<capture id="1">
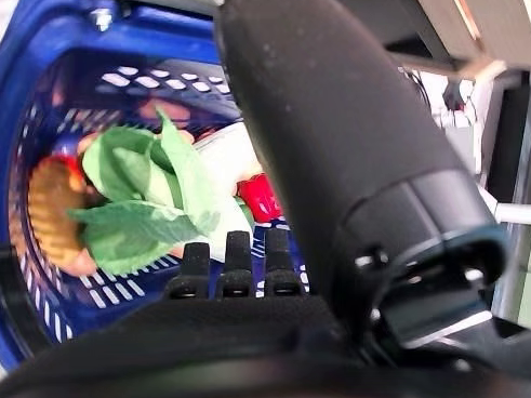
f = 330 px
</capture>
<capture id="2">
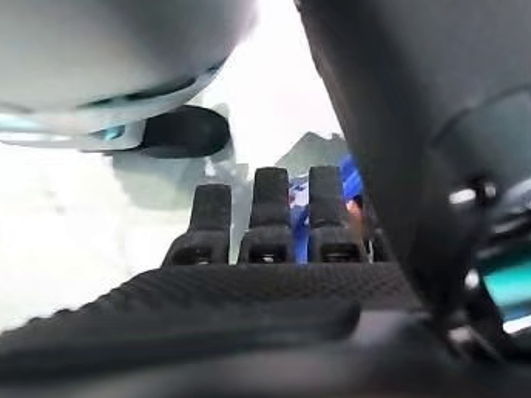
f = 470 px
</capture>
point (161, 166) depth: 25 in
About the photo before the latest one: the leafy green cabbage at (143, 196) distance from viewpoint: 12 in
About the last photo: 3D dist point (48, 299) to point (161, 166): 8 in
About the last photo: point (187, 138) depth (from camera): 23 in
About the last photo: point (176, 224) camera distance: 25 in
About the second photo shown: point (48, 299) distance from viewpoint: 25 in
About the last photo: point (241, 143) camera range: 25 in
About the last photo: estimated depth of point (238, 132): 25 in
